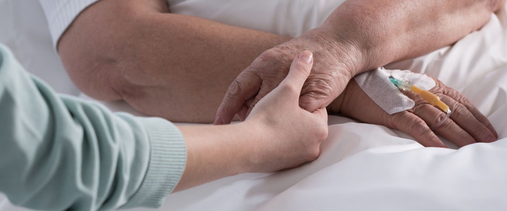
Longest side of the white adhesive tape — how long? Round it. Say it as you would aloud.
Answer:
Eight centimetres.
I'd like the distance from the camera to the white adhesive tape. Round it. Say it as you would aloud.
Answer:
Fifty-nine centimetres.
